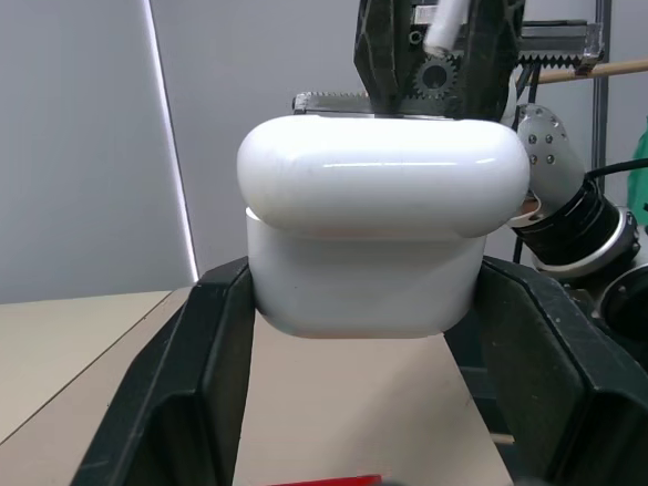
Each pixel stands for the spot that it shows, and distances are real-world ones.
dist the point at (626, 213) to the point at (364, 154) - 288 millimeters
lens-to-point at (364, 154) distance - 70 millimeters
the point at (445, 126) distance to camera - 74 millimeters
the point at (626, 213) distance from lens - 284 millimeters
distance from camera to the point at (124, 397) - 60 millimeters
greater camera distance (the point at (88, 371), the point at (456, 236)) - The point at (88, 371)
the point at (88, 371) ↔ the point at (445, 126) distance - 497 millimeters
